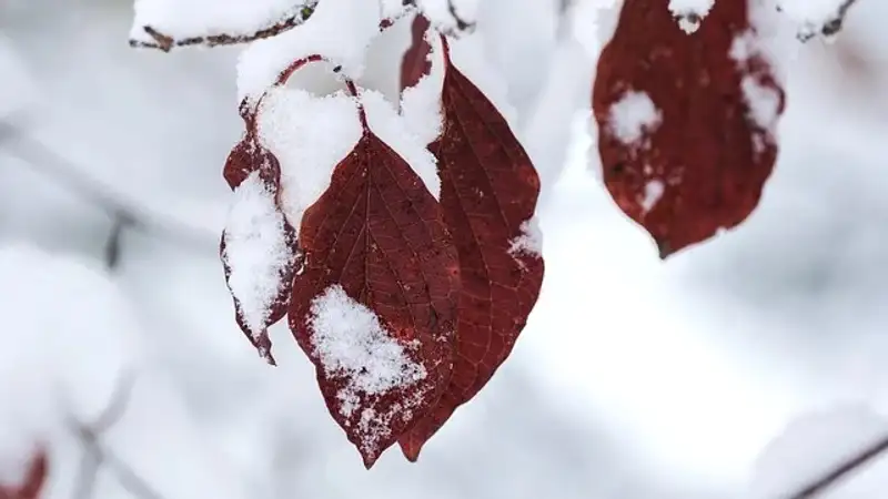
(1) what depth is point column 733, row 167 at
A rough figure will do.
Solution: 17 cm
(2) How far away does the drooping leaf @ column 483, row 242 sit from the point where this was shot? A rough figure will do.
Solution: 20 cm
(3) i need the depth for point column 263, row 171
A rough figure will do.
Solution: 21 cm
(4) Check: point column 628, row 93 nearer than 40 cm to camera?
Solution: yes
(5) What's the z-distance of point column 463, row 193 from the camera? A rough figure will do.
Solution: 20 cm
